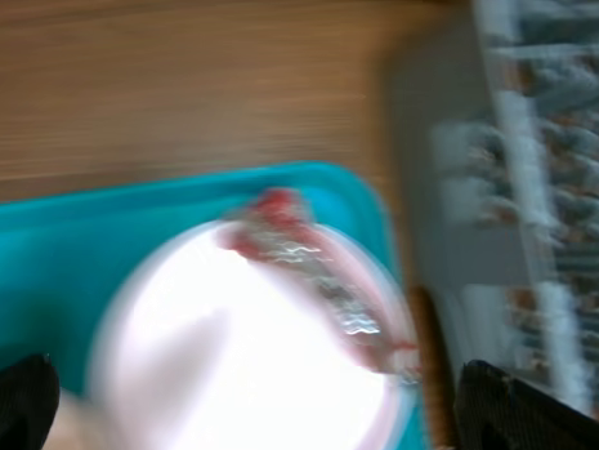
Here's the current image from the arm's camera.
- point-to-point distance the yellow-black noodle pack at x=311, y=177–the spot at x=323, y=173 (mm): not in frame
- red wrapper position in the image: x=312, y=263
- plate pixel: x=219, y=362
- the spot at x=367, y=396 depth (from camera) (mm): 284
